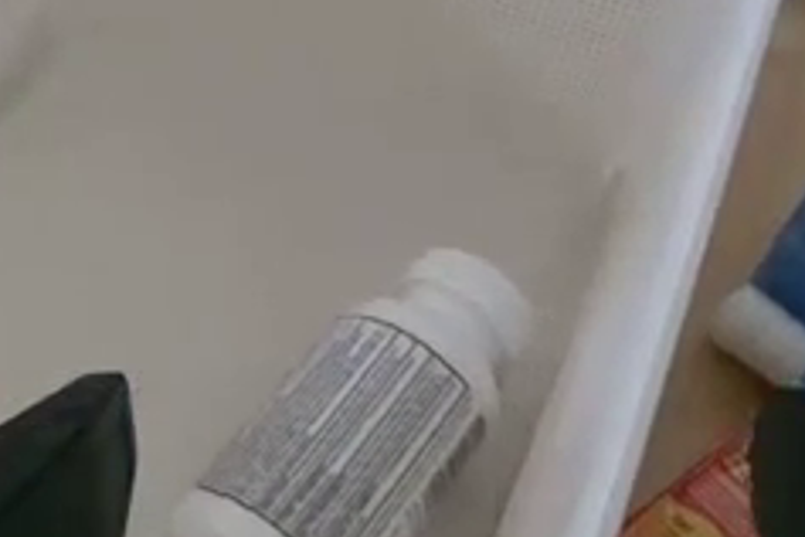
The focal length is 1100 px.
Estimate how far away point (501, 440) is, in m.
0.40
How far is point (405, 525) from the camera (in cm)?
32.8
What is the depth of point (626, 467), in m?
0.17
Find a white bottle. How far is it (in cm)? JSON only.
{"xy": [300, 521], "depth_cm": 30.6}
